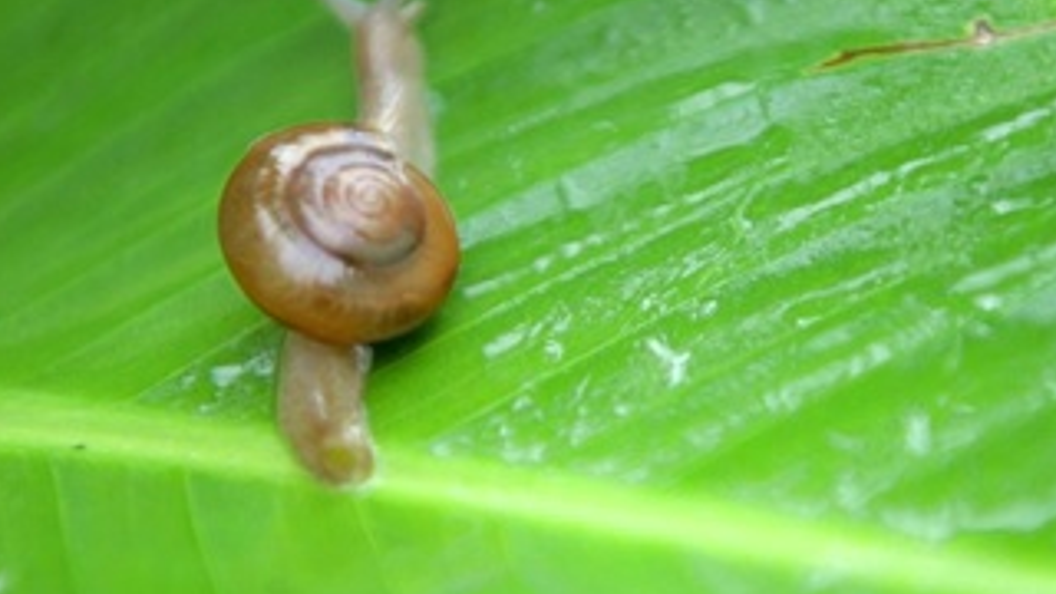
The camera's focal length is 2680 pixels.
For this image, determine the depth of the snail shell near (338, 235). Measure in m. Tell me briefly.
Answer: The snail shell near (338, 235) sits about 0.160 m away.
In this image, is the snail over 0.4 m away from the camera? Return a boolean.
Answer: False
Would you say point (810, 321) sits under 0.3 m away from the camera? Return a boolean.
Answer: True
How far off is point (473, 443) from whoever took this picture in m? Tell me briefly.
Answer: It's roughly 0.156 m from the lens.
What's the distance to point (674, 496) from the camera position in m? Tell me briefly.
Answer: The camera is 0.150 m from point (674, 496).
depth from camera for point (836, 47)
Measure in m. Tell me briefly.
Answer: I'd say 0.165 m.
